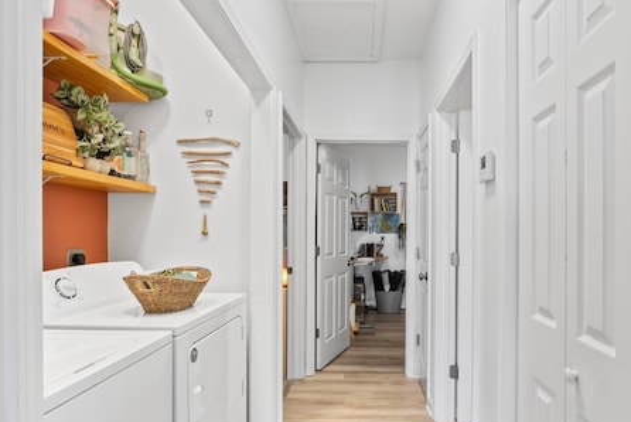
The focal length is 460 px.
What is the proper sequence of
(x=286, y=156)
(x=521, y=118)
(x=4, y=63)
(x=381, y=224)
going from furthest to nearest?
1. (x=381, y=224)
2. (x=286, y=156)
3. (x=521, y=118)
4. (x=4, y=63)

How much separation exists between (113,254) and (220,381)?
1050mm

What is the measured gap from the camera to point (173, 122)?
8.82ft

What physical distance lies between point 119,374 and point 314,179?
2.65 meters

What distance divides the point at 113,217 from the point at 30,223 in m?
2.11

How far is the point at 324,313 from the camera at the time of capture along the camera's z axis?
3.91m

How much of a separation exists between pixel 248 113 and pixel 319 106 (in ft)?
3.93

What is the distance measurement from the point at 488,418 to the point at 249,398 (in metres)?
1.34

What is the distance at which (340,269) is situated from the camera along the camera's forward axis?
4.38 metres

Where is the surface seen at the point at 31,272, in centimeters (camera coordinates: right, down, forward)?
(-40, 9, 70)

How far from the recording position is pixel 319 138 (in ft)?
12.5

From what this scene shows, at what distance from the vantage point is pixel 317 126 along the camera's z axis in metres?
3.79

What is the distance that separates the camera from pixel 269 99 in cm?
256

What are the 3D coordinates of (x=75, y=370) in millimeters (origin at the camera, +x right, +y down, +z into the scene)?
(-586, 396, 1187)

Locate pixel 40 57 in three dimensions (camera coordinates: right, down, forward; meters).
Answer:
(-0.40, -0.22, 0.74)

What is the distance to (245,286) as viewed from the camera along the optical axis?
2592 mm

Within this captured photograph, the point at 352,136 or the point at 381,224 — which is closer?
the point at 352,136

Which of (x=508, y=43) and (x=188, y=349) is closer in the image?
(x=508, y=43)

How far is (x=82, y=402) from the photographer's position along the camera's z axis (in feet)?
3.68

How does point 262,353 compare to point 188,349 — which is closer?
point 188,349

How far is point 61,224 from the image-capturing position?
89.8 inches

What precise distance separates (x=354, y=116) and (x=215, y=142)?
1466 millimetres

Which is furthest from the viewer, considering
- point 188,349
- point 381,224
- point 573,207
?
point 381,224
